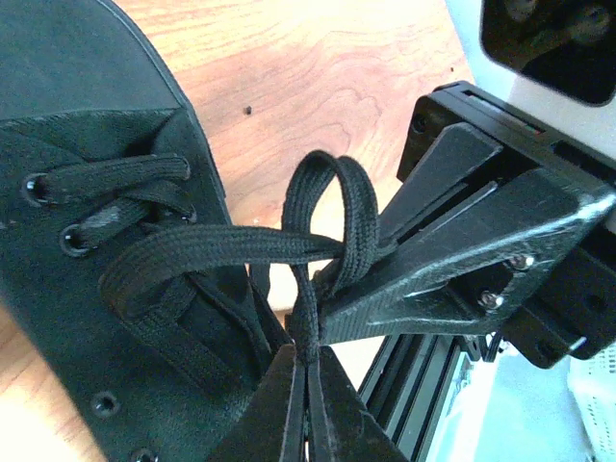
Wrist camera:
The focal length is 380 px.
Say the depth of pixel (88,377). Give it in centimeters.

Maybe 10.8cm.

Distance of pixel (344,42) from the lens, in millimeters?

It's roughly 302mm from the lens.

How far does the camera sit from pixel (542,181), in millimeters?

Maybe 105mm.

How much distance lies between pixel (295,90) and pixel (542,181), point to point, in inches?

My estimate is 7.1in.

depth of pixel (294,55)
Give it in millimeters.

254mm.

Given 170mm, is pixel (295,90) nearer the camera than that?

No

